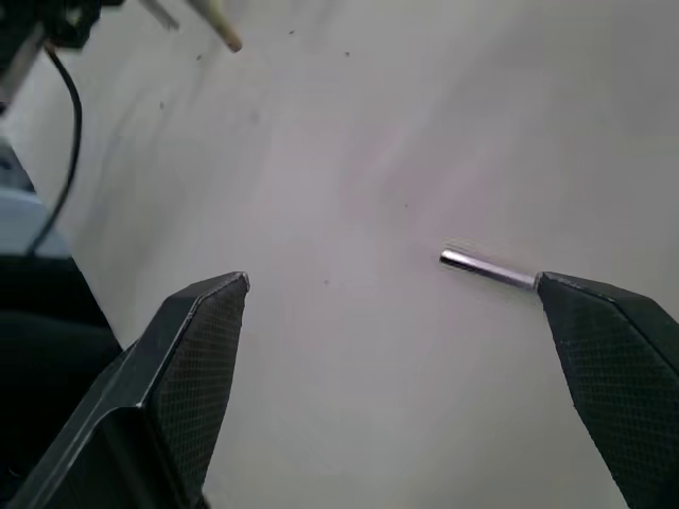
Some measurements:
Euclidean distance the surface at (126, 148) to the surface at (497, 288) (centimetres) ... 26
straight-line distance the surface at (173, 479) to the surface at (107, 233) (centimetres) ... 26
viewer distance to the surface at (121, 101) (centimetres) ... 30
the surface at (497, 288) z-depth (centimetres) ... 15
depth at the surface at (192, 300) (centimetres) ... 7
